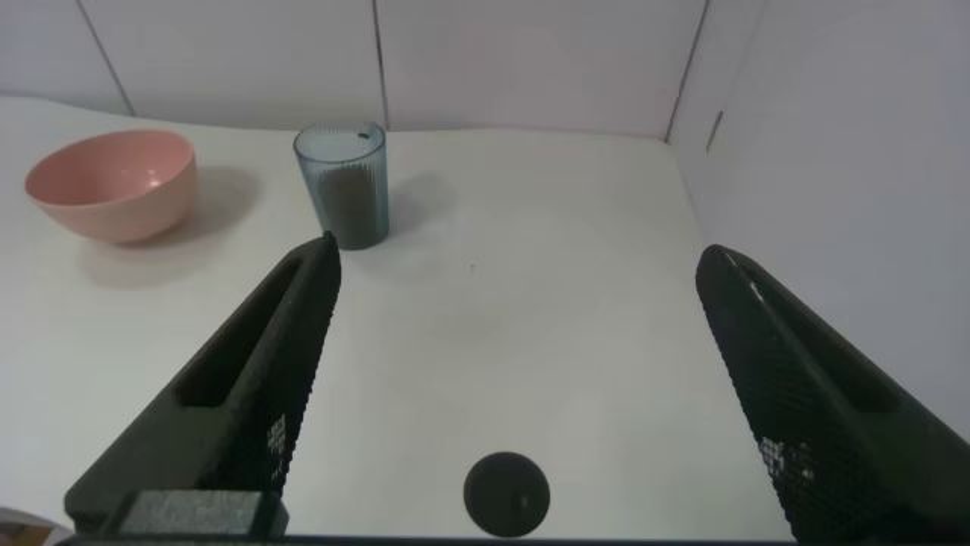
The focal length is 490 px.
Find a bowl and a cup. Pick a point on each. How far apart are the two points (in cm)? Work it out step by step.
Bowl: at (112, 181), depth ~ 53.8 cm
Cup: at (341, 184), depth ~ 44.6 cm
Gap in the image plane ~ 28.1 cm
Depth gap = 53.8 - 44.6 = 9.2 cm
Total distance = sqrt(gap in the image plane**2 + depth gap**2) = sqrt(28.1**2 + 9.2**2) = 29.6 cm
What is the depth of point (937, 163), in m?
0.256
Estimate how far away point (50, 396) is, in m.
0.376
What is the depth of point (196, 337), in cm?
42.2
